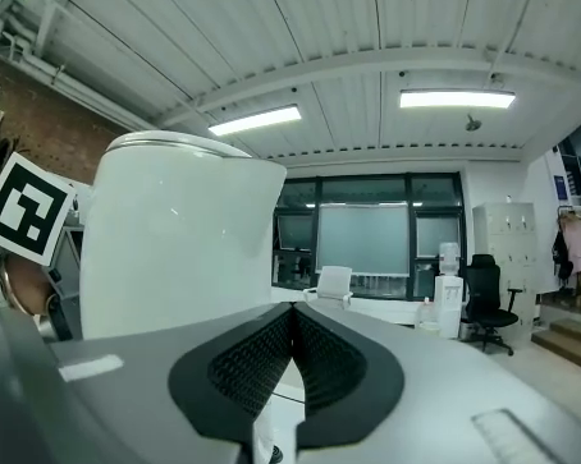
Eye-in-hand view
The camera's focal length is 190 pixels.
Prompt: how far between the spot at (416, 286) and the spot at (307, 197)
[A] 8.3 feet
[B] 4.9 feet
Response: A

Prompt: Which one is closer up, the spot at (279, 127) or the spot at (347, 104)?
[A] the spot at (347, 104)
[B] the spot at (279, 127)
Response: A

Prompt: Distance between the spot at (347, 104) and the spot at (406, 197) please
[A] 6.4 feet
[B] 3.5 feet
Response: A

